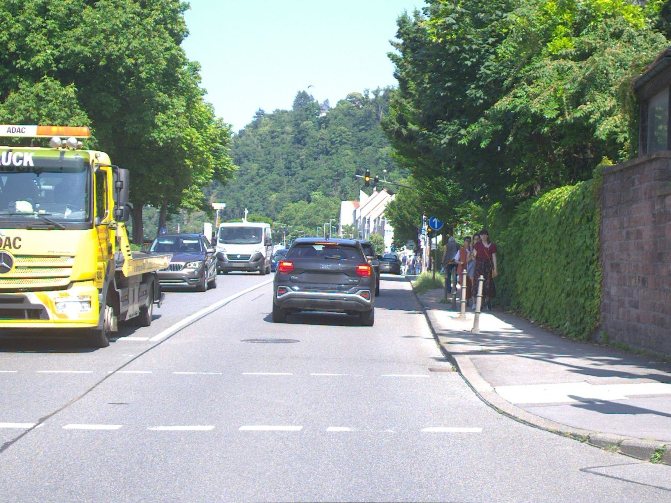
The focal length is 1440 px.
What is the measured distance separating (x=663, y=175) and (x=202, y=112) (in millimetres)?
52346

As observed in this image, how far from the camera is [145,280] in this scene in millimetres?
20871

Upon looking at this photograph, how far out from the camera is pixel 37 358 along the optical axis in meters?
17.4

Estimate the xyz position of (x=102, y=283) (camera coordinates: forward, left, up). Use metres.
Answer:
(18.02, 2.92, -0.39)

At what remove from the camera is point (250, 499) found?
8.20m

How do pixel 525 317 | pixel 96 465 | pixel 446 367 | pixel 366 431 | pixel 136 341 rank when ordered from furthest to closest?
pixel 525 317 → pixel 136 341 → pixel 446 367 → pixel 366 431 → pixel 96 465

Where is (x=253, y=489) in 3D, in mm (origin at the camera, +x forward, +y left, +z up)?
(8370, 478, -1376)

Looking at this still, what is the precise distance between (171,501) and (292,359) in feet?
31.5

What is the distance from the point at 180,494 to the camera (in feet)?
27.2

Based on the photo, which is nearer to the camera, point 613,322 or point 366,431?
point 366,431

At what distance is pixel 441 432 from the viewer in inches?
422

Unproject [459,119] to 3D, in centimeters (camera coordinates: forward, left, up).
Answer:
(3398, -294, 311)

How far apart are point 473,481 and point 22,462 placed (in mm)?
3010

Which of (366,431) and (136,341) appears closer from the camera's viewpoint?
(366,431)

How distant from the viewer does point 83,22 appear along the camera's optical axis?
64666 mm

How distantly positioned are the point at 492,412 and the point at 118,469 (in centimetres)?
409

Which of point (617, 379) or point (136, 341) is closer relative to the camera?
point (617, 379)

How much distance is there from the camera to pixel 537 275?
1112 inches

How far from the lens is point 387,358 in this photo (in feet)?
59.2

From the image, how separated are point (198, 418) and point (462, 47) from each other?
18.2m

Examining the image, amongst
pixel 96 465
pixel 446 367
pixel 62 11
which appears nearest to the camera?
pixel 96 465

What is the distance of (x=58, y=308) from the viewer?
58.9 feet

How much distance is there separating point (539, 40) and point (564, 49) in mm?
551
